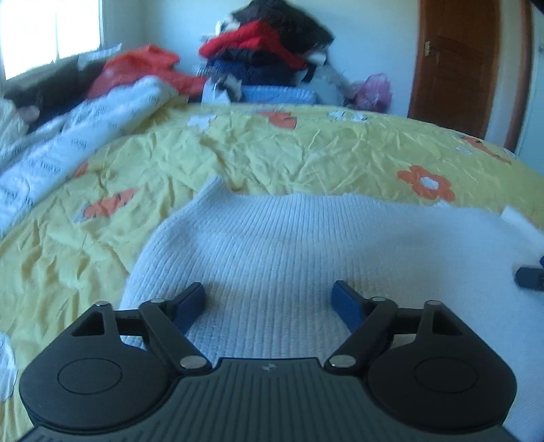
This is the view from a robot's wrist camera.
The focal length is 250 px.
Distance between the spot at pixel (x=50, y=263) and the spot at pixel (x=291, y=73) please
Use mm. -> Approximately 1680 millimeters
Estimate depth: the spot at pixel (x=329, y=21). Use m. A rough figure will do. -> Approximately 1.59 meters
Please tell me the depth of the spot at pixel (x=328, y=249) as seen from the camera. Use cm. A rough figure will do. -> Approximately 18 centimeters
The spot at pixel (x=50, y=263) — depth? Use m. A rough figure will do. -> Approximately 0.19 meters
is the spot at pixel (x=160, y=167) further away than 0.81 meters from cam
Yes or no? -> No
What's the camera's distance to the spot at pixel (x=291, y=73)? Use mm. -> Approximately 1454 millimeters
